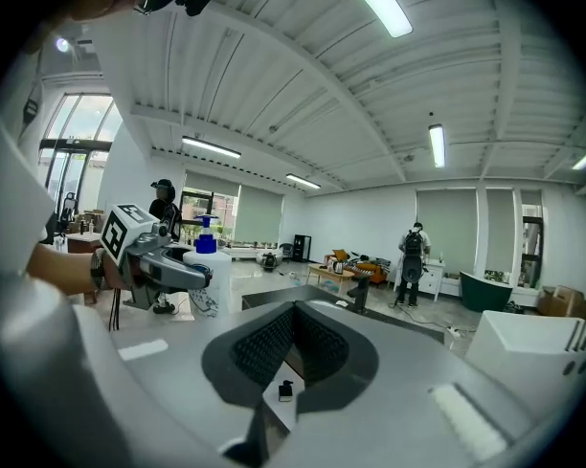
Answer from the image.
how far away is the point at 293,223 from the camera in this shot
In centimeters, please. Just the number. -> 577.8
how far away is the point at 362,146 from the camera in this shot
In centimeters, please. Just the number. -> 240.6
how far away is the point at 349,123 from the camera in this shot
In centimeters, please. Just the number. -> 187.7
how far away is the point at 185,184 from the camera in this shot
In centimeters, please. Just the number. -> 365.2
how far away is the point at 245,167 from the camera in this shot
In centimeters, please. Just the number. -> 416.8
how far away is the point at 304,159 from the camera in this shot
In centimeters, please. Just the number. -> 328.1
